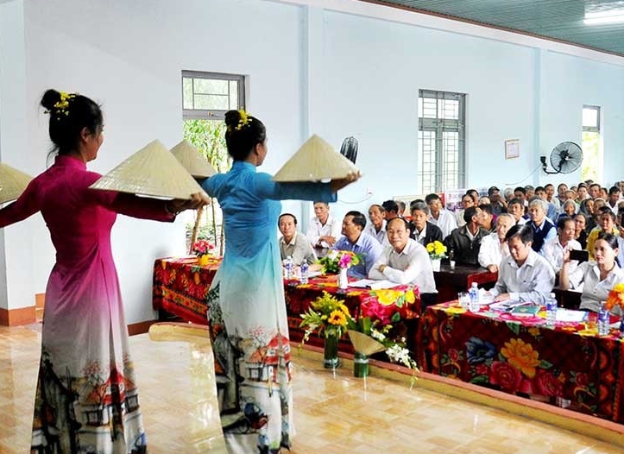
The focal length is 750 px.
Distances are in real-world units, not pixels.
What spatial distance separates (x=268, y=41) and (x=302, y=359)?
4486 mm

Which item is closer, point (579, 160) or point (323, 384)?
point (323, 384)

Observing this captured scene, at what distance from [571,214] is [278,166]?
3.55 m

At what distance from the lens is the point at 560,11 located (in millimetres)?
10821

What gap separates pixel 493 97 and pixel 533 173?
6.11 feet

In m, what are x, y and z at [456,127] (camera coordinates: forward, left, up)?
(11.65, -2.26, 1.56)

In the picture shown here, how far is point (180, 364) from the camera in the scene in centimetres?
535

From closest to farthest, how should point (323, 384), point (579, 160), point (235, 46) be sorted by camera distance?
1. point (323, 384)
2. point (235, 46)
3. point (579, 160)

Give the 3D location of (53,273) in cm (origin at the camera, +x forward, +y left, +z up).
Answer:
(276, 95, -17)

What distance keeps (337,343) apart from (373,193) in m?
5.11

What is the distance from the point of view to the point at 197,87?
8.11 meters

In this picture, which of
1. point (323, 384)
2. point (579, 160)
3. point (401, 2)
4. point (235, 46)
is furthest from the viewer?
point (579, 160)

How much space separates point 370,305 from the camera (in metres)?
5.18

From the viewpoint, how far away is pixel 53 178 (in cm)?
271

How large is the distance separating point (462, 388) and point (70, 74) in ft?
15.3

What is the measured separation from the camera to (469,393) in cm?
443

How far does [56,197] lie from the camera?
2661mm

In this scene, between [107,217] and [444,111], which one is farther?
[444,111]

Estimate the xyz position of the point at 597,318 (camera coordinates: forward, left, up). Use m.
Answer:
(4.33, -1.66, -0.53)

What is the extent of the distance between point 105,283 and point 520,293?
3.39 metres

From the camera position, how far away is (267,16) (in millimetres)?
8616

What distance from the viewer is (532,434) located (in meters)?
3.91

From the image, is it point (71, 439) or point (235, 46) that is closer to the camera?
point (71, 439)
